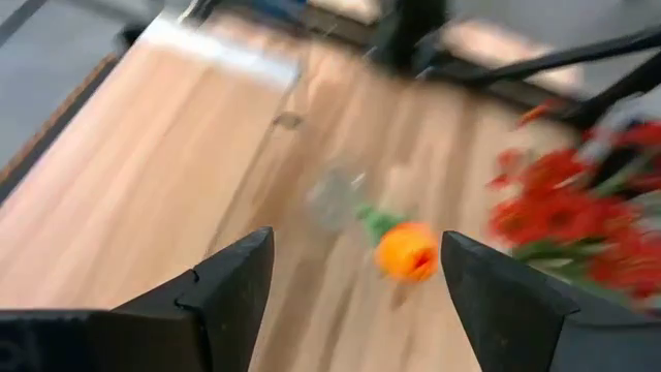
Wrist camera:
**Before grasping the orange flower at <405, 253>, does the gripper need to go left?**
no

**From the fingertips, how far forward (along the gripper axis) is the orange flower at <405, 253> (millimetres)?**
approximately 75 mm

